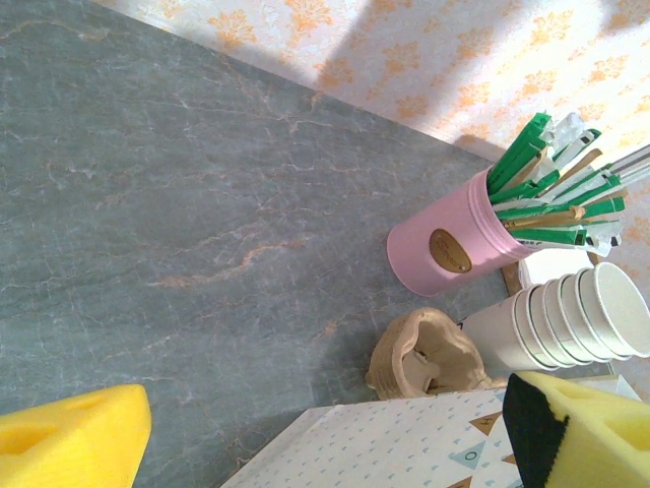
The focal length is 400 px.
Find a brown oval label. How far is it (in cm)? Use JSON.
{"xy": [445, 249], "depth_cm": 43.9}
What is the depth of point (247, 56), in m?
0.513
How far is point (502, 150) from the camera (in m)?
0.734
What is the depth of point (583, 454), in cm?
6.5
